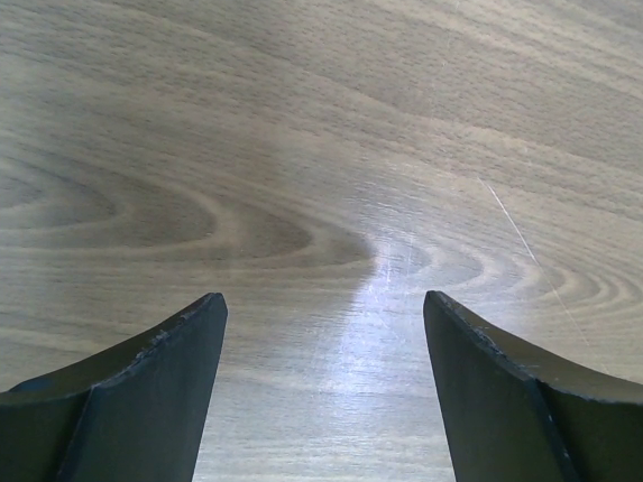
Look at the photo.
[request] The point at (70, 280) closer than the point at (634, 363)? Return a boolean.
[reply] true
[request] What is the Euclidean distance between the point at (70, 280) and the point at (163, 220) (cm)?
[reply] Estimated: 3.8 cm.
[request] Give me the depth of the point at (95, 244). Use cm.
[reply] Roughly 15.2 cm from the viewpoint.
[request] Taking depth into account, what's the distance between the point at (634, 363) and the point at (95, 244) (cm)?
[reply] Roughly 25.7 cm in a straight line.
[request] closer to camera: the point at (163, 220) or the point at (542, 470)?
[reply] It looks like the point at (542, 470) is nearer.
